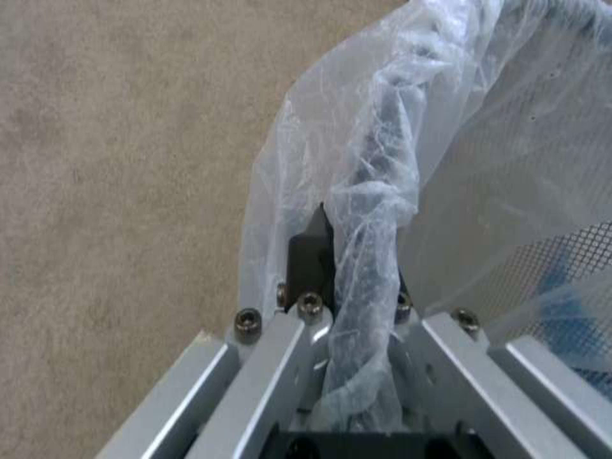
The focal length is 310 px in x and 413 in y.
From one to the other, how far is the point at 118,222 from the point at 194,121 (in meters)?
0.143

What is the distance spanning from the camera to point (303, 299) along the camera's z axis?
10.1cm

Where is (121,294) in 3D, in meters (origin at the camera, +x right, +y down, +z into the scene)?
(-0.216, 0.053, 0.357)

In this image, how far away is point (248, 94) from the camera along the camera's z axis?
1.510 feet

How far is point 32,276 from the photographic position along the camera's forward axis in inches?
14.03

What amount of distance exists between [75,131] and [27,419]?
0.272 m

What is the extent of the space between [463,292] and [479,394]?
18.7cm

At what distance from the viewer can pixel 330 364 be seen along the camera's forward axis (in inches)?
3.91

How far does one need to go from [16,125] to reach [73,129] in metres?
0.075

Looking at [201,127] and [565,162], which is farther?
[201,127]

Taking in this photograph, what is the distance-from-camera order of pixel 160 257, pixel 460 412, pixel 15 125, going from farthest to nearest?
pixel 15 125
pixel 160 257
pixel 460 412

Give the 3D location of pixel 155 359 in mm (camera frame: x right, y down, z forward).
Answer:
(-166, 104, 338)

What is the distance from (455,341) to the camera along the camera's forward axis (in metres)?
0.081

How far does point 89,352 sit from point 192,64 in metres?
0.327

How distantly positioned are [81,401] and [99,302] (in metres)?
0.079

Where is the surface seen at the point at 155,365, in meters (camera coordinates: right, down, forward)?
(-0.165, 0.108, 0.336)

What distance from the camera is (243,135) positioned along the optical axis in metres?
0.436

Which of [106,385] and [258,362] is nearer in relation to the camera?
[258,362]

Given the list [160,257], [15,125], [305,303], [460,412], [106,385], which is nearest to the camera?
[460,412]

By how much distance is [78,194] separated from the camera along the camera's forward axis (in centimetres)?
39.2

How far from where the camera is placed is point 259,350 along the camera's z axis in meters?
0.081

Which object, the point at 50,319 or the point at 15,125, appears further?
the point at 15,125

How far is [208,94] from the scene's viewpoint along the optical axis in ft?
1.490
